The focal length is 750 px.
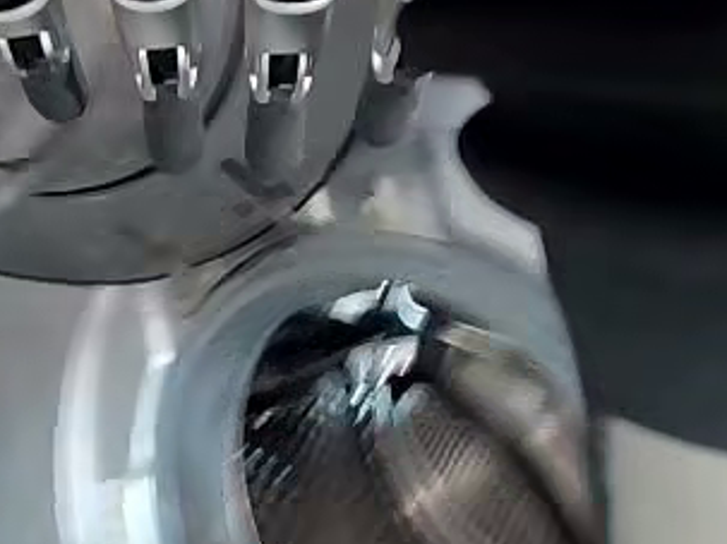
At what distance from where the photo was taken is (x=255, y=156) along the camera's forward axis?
0.189 meters

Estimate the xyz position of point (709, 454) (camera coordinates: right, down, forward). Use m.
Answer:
(0.032, 0.017, 0.078)

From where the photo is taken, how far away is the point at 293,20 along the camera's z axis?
0.448ft

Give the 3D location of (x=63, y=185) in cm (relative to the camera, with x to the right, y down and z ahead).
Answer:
(-9.3, -2.7, 22.2)

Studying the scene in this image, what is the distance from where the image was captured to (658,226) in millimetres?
66

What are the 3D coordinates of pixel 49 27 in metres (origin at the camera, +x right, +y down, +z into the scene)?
(-0.058, -0.045, 0.132)

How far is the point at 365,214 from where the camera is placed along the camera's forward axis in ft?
1.391

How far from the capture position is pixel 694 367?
7.2 centimetres

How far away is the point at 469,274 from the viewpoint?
0.416 meters

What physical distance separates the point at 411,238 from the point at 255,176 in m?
0.206

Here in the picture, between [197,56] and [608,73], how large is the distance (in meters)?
0.110

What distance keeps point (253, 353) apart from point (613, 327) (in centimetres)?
49.0

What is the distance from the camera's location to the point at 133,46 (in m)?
0.141

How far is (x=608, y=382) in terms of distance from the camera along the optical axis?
0.263 feet

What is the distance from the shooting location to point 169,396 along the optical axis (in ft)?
1.732
